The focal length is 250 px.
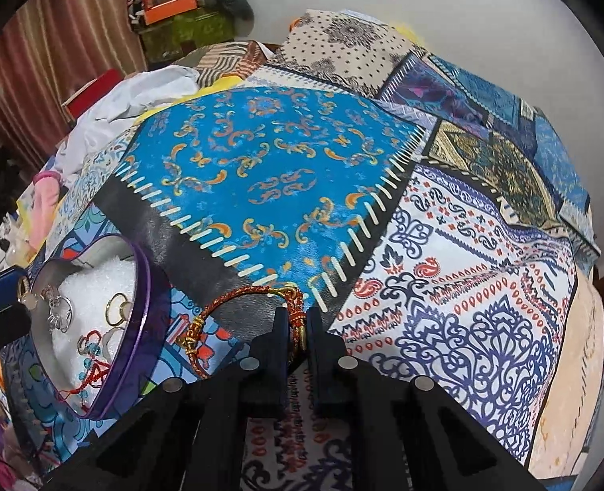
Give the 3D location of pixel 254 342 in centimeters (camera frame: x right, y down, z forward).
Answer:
(-1.8, 3.7, 8.9)

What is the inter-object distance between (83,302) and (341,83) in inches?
16.47

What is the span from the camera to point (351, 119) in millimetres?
217

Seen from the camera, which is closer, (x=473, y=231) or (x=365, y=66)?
(x=473, y=231)

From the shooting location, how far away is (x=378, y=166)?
163 millimetres

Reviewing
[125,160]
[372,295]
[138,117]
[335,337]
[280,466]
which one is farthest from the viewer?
[138,117]

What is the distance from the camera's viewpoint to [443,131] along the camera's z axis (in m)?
0.234

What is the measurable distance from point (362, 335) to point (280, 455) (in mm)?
64

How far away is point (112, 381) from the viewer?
0.237ft

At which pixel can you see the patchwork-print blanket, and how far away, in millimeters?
(268, 171), 160 millimeters

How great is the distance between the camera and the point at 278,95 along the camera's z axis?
0.203 m

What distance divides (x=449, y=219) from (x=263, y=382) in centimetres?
14.6

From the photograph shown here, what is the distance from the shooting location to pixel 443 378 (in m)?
0.076

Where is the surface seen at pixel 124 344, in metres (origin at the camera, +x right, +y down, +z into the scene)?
(-0.077, 0.042, 0.080)

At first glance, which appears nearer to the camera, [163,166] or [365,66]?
[163,166]

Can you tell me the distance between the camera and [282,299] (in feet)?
0.416

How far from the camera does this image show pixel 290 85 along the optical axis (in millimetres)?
350

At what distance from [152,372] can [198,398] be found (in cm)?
6.7
